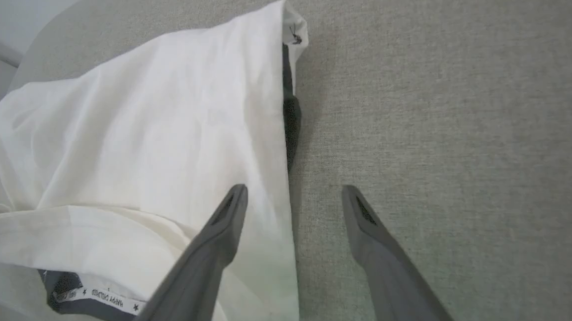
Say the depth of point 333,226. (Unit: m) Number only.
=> 0.136
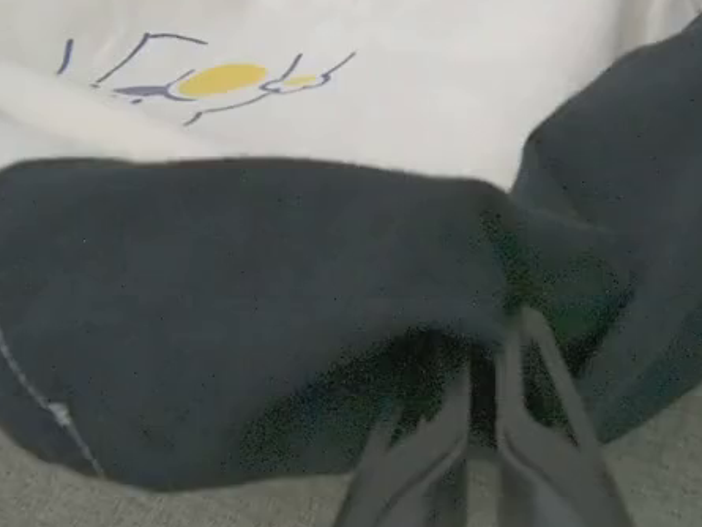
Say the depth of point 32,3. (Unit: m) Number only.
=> 0.301
